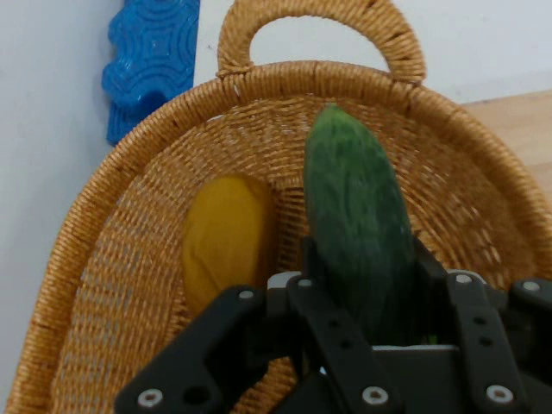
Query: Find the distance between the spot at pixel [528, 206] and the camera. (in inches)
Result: About 8.7 inches from the camera.
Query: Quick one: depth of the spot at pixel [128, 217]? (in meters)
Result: That's 0.299 meters.
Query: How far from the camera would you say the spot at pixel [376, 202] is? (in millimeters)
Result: It's 163 millimeters away.
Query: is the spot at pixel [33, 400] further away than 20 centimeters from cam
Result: yes
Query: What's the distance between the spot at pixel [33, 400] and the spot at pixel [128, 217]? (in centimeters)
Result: The distance is about 10.4 centimeters.
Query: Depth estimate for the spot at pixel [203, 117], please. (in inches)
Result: It's roughly 11.5 inches from the lens.
